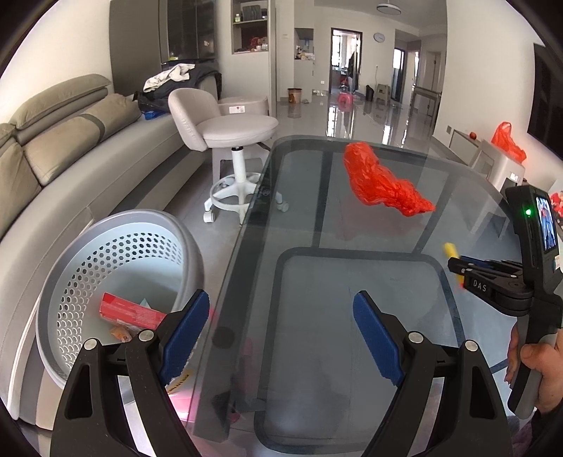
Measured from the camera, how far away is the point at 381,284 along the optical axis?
21.2 centimetres

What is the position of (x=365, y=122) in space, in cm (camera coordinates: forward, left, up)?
(274.0, -126.1, 168.9)

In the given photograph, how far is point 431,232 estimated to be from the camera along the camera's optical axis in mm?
275

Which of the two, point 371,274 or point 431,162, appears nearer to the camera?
point 371,274

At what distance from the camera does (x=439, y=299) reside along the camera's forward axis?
19.2 cm

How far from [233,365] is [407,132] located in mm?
3611

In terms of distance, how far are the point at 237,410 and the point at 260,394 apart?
0.077 ft

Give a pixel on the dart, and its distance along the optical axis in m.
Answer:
[450, 249], 0.232 m

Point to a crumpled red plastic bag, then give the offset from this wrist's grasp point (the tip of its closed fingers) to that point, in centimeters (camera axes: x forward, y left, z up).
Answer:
(380, 183), offset (13.7, -13.6, 10.6)

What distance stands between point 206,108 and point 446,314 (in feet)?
3.194

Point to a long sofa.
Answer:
(53, 151)

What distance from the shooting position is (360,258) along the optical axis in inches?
9.43

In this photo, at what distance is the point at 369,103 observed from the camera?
400.5 cm

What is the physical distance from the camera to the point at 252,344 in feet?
0.550

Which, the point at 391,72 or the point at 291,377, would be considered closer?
the point at 291,377

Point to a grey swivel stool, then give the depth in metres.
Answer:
(239, 130), 0.637 metres

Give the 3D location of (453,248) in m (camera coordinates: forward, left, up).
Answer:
(0.239, -0.249, -0.019)

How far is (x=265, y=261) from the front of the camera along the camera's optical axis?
0.771ft

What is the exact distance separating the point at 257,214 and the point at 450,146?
2125mm

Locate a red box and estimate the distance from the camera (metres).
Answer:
(130, 311), 0.262 metres

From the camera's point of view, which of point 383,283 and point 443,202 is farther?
point 443,202

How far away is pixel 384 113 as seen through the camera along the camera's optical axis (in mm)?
3428

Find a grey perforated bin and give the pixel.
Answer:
[70, 253]
